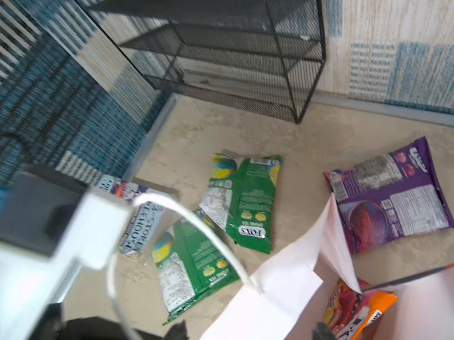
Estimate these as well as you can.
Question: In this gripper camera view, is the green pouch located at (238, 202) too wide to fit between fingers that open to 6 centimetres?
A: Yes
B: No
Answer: A

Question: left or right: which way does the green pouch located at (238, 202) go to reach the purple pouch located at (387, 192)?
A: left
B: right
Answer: B

